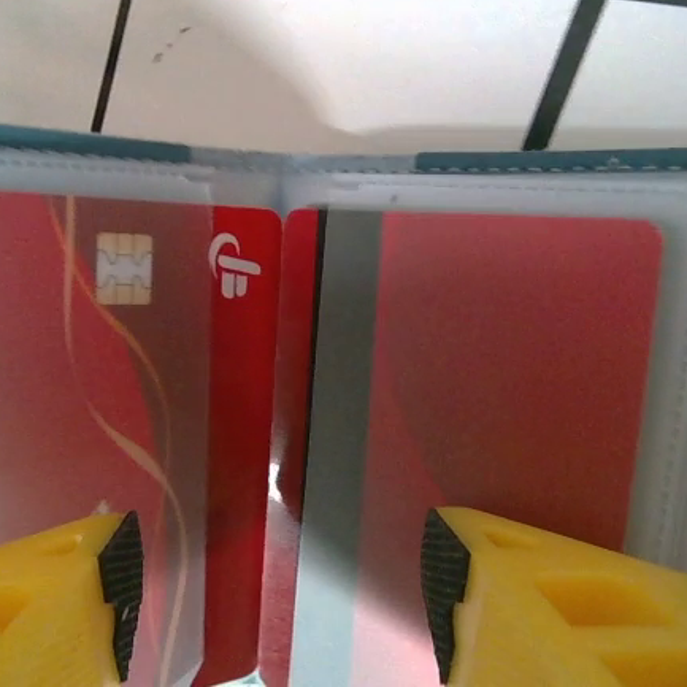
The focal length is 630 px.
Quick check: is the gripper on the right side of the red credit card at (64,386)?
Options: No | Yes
Yes
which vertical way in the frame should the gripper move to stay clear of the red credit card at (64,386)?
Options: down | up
down
